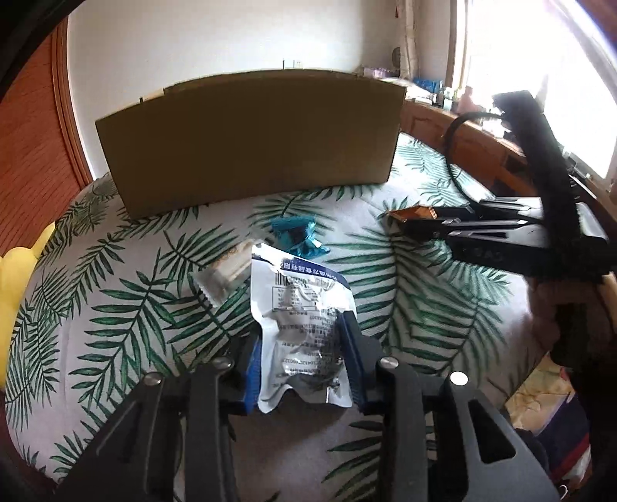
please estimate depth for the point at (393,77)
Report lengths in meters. Approximately 1.520 meters
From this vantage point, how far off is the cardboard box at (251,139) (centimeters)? Approximately 19.1 centimeters
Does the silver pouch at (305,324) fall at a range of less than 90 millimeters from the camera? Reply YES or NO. NO
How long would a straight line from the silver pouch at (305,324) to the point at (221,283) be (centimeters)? Approximately 6.5 centimeters
